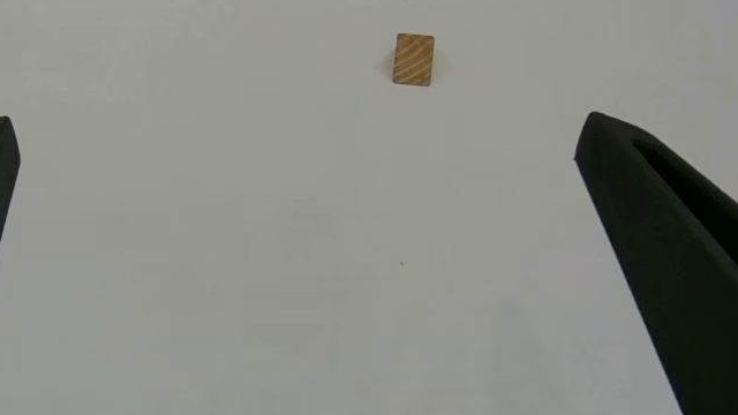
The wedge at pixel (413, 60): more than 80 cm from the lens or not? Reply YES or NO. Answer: NO
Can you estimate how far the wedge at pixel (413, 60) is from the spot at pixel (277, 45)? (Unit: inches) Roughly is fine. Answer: 4
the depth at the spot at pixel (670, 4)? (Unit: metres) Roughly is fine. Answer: 0.61
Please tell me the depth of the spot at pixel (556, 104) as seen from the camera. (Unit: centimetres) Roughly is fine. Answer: 50
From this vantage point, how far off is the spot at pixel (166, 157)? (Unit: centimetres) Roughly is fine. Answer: 44
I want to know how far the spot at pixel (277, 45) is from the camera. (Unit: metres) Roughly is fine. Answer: 0.54
